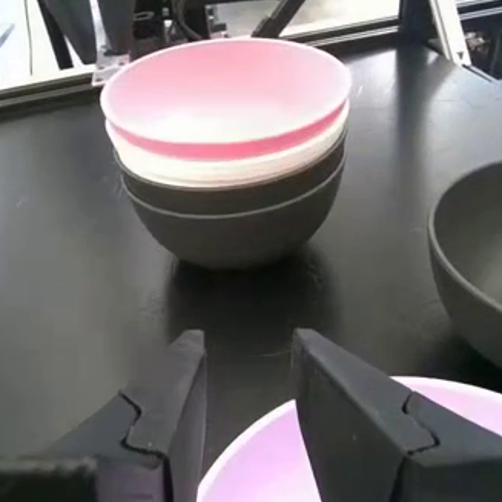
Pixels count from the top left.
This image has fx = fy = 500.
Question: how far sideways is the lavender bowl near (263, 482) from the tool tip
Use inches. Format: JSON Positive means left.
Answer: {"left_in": -0.4}

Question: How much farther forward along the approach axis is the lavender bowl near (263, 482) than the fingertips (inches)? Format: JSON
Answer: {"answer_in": 1.9}

